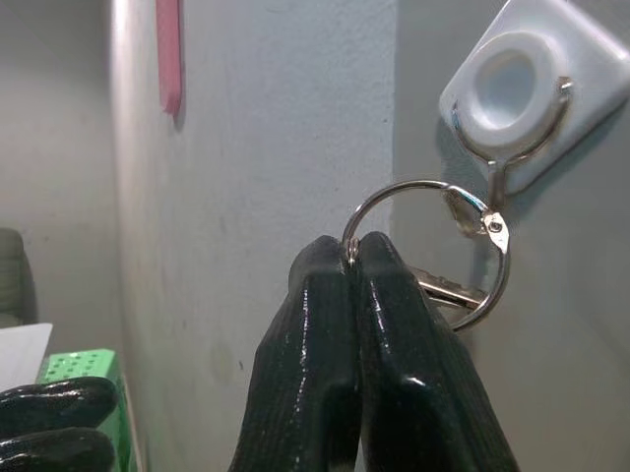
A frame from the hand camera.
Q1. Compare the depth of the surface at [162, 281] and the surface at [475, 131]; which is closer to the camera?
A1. The surface at [475, 131]

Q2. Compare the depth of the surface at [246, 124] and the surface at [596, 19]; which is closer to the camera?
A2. The surface at [596, 19]

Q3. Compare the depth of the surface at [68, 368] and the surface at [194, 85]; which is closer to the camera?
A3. The surface at [194, 85]

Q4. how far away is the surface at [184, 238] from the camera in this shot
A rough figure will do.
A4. 536mm

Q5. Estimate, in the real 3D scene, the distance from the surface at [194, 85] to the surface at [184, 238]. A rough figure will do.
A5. 200mm

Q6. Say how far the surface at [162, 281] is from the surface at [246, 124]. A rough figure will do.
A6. 564mm

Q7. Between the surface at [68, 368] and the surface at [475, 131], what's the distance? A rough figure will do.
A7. 1067mm

